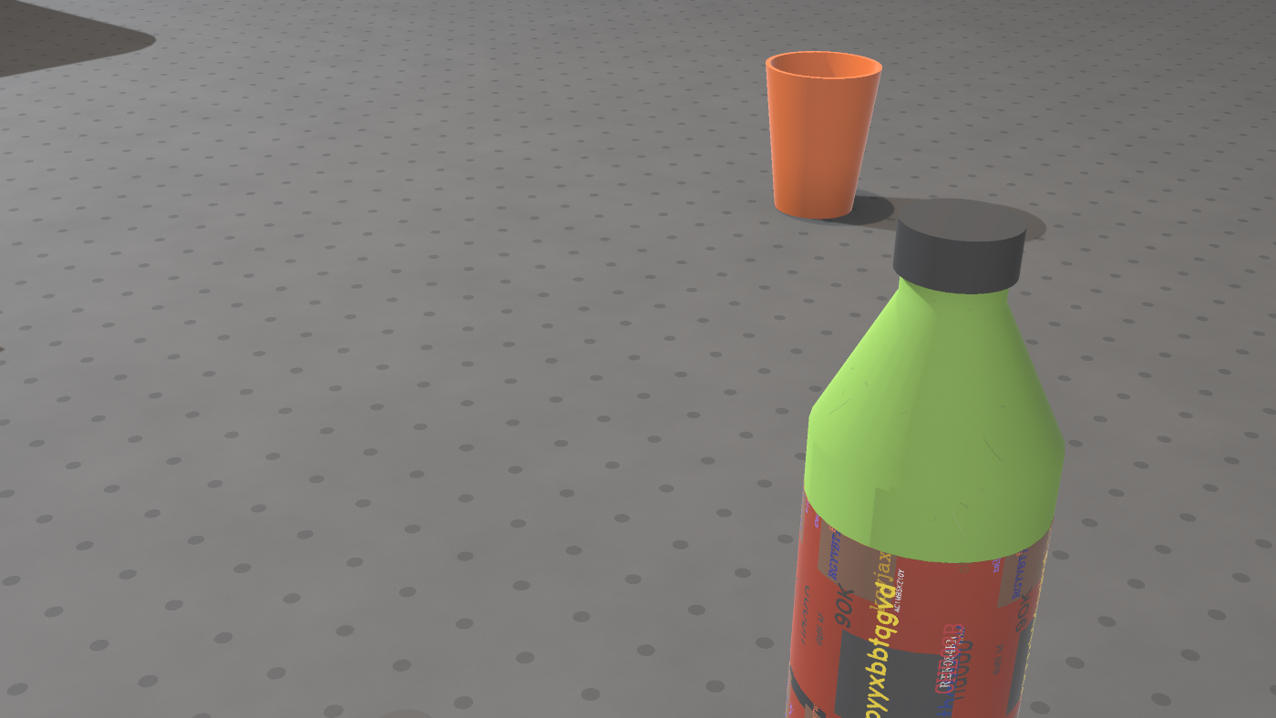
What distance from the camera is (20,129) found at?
1.021 m

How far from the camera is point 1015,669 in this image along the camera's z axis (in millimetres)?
342

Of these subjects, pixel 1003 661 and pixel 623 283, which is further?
pixel 623 283

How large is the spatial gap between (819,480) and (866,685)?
0.056 m

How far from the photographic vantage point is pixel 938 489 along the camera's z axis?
0.307 m

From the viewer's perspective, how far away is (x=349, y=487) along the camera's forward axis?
0.555 meters

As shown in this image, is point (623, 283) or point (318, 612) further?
point (623, 283)

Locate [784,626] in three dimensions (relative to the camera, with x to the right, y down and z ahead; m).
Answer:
(0.053, 0.097, 0.473)

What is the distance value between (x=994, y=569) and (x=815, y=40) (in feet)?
3.581

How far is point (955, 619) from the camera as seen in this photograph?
12.71 inches

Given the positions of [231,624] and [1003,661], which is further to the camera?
[231,624]

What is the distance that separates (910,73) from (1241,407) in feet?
2.157

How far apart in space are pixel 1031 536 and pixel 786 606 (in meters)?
0.176

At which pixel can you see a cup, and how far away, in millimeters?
(818,128), 826 millimeters

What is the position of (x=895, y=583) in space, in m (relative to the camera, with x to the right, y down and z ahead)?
(0.063, 0.055, 0.321)

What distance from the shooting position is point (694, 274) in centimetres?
77.1

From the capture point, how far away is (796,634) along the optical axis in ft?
1.181

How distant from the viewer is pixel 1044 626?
1.559 ft
